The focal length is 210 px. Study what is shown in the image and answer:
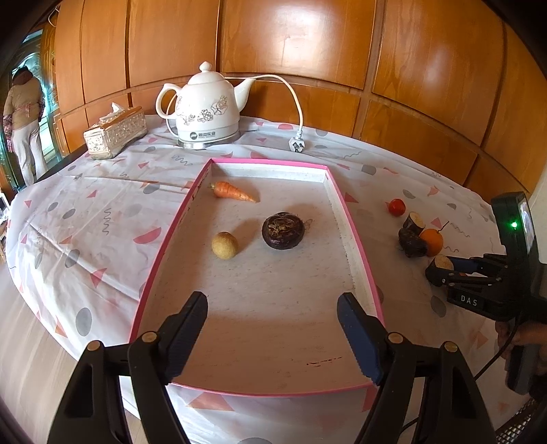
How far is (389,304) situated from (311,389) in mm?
116

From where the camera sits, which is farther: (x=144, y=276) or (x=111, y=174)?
(x=111, y=174)

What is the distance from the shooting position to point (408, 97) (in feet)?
1.103

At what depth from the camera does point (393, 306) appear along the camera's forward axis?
18.2 centimetres

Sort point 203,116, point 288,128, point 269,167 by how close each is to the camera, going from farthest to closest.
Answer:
1. point 288,128
2. point 203,116
3. point 269,167

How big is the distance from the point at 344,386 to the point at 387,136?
1.754 ft

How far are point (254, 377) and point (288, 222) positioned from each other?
14.7cm

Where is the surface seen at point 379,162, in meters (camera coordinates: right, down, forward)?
(0.252, -0.178, 0.421)

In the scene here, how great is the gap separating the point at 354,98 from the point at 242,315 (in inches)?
19.97

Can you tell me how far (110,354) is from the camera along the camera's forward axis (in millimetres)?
57

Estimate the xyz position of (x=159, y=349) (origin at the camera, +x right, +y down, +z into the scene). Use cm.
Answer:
(-4.2, 4.2, 6.2)

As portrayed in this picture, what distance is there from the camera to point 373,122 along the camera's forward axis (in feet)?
1.370

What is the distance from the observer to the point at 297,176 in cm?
31.6

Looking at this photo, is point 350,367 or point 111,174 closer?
point 350,367

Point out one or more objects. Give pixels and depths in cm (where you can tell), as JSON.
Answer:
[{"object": "white kettle", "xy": [205, 106], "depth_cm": 34.4}, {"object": "tissue box", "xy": [116, 132], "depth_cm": 37.9}, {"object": "person", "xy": [26, 120]}, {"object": "pink-rimmed tray", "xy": [164, 246], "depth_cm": 17.7}, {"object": "small tan fruit", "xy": [225, 245], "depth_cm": 18.9}, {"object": "dark round fruit", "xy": [283, 231], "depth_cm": 20.6}]

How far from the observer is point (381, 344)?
2.63 inches

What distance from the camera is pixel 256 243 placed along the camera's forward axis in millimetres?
221

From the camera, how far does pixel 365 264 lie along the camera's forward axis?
177mm
